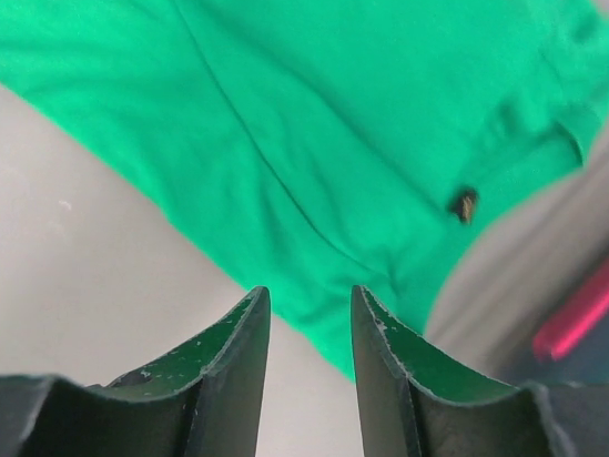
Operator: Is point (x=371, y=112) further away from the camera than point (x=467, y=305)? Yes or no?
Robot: no
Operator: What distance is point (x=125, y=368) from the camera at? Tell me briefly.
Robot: About 0.235 meters from the camera.
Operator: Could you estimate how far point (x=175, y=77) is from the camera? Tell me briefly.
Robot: Roughly 0.200 meters.
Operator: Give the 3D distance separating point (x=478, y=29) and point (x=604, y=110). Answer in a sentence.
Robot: They're about 0.089 meters apart.
